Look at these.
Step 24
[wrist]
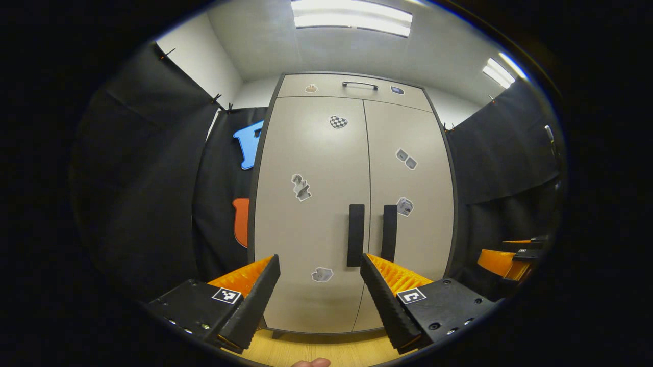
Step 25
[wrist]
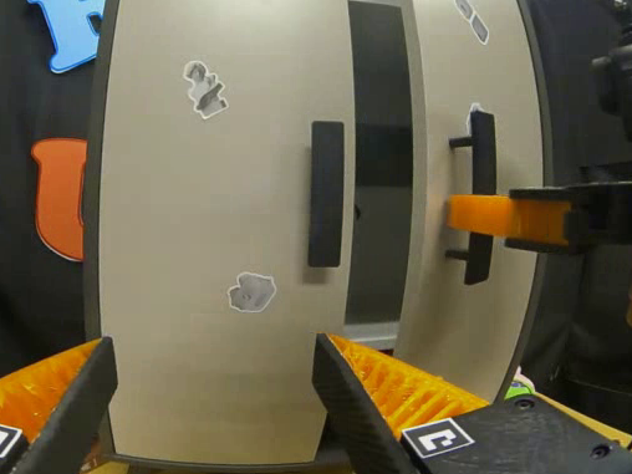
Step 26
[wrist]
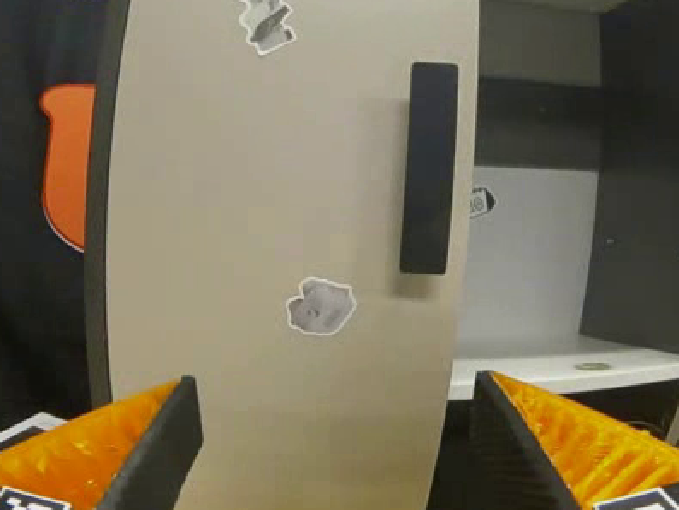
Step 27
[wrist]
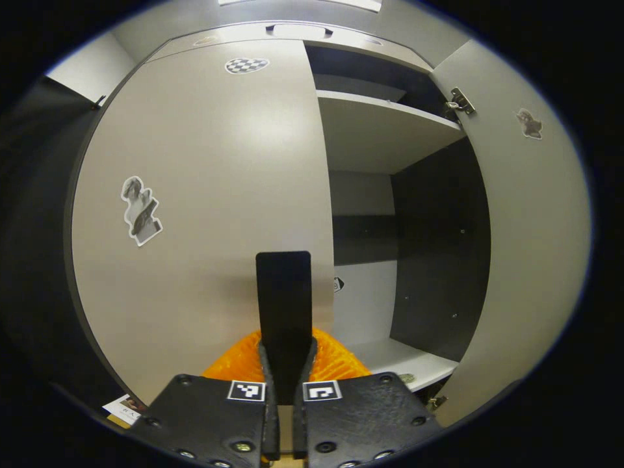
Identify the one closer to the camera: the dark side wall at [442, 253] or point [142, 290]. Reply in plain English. Point [142, 290], it seems.
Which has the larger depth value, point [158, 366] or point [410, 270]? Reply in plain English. It would be point [410, 270].
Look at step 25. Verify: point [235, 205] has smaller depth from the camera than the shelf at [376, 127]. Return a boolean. true
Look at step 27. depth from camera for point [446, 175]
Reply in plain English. Somewhere near 28.3 centimetres.
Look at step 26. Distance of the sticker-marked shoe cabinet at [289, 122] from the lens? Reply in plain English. Its depth is about 33.5 centimetres.
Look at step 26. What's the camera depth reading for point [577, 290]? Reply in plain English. Its depth is about 67.6 centimetres.
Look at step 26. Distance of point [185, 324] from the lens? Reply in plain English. The camera is 36.9 centimetres from point [185, 324].
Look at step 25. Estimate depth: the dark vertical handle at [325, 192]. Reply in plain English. 33.8 centimetres.
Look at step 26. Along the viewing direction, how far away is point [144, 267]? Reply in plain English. That's 35.7 centimetres.
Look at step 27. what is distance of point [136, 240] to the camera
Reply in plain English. It's about 11.4 centimetres away.
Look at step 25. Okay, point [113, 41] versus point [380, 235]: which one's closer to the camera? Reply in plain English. I'd say point [113, 41].
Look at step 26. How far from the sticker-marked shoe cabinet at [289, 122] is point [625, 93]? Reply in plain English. Roughly 42.9 centimetres in a straight line.
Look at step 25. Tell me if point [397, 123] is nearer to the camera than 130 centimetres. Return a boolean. true
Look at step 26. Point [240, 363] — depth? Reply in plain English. It's about 37.7 centimetres away.
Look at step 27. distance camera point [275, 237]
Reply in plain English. Maybe 13.6 centimetres.
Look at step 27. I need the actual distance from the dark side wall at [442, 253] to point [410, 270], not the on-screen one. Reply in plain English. It's about 10.9 centimetres.
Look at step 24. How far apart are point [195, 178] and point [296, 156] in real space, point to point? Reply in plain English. Just about 67.1 centimetres.
